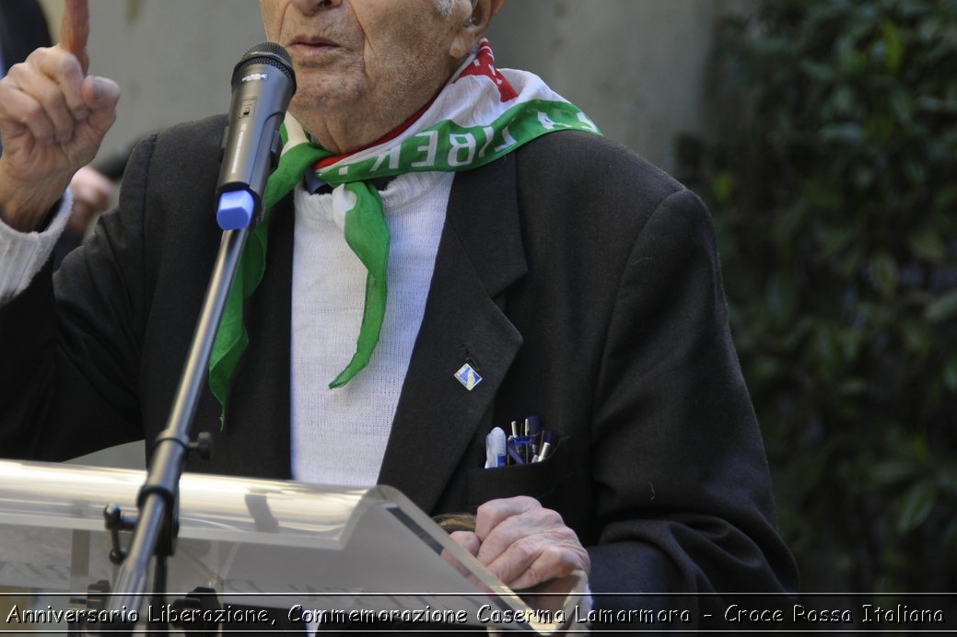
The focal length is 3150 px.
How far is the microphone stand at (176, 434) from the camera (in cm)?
283.6
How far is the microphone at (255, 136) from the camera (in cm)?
322.3
